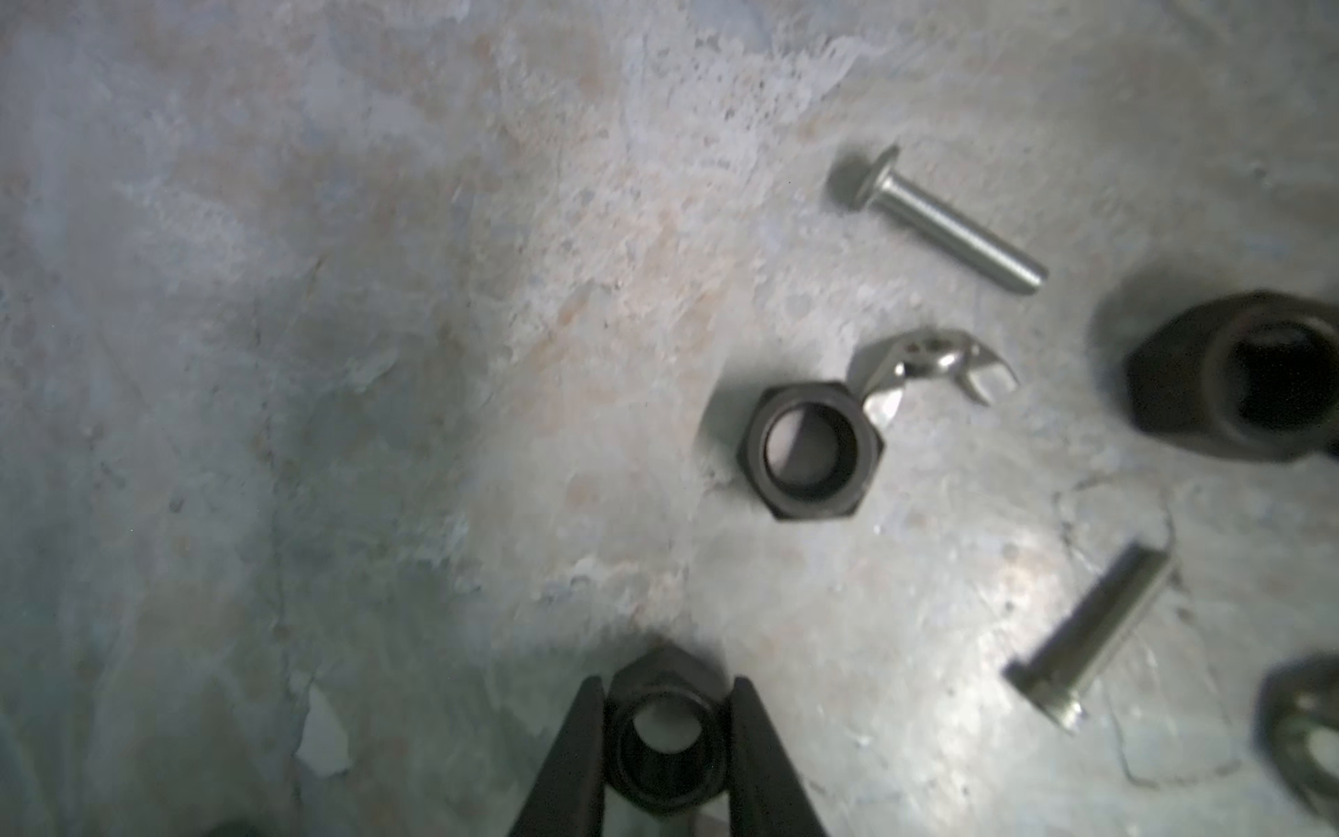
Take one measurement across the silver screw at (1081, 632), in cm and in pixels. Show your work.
True size ≈ 3.5 cm
Edge pixels: (1033, 705), (1141, 542)
Size in the image = √((1141 - 1033)² + (705 - 542)²) = 196 px
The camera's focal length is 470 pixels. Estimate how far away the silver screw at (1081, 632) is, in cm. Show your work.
Distance = focal length · true size / size in the image = 470 · 3.5 / 196 = 8.4 cm
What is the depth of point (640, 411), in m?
0.101
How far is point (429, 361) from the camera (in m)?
0.109
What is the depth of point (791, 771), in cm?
6.8
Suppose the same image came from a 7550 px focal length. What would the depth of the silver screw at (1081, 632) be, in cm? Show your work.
Distance = focal length · true size / size in the image = 7550 · 3.5 / 196 = 134.8 cm
